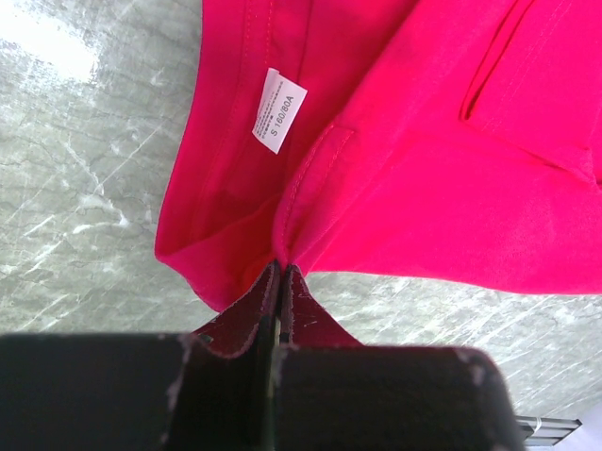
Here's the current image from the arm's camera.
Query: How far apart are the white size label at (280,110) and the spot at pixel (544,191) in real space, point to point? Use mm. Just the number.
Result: 194
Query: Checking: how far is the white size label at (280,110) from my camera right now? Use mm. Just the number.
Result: 153
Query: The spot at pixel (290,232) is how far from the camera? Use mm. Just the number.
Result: 164
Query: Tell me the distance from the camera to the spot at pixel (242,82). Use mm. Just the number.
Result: 152
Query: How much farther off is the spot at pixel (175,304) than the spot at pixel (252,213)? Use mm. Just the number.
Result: 36
